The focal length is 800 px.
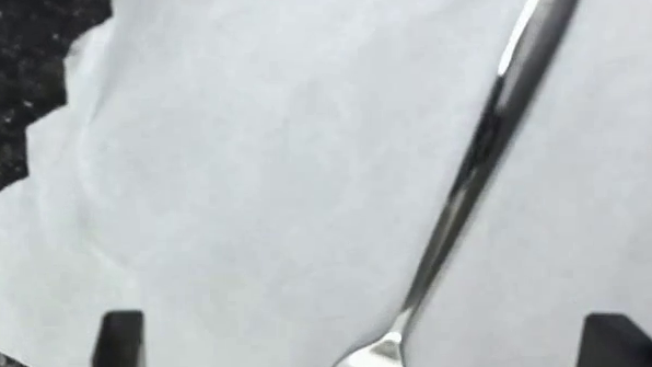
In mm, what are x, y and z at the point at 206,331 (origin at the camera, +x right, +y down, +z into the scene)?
(-39, 48, 255)

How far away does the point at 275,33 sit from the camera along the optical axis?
0.742ft

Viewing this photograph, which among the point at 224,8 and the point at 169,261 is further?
the point at 169,261

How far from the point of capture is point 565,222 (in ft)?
0.81

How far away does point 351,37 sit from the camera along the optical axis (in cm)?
22.7

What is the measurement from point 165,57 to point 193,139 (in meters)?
0.03

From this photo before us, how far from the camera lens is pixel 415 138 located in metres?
0.24

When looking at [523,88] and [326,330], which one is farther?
[326,330]

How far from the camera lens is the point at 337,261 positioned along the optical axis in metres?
0.25

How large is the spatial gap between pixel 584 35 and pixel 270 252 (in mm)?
105

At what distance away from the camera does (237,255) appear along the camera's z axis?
0.25 m

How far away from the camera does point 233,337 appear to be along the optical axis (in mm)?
256

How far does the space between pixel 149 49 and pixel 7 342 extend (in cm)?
11.1

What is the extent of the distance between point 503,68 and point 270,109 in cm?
6.4

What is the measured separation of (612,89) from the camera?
0.23 metres

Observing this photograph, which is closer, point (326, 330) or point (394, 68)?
point (394, 68)

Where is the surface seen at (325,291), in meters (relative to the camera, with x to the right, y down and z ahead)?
(0.000, 0.034, 0.251)

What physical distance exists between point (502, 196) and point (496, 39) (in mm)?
45

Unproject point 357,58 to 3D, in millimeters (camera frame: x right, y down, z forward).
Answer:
(8, -34, 229)

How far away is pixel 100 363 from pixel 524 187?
15.1 cm

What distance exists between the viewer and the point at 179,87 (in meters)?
0.23
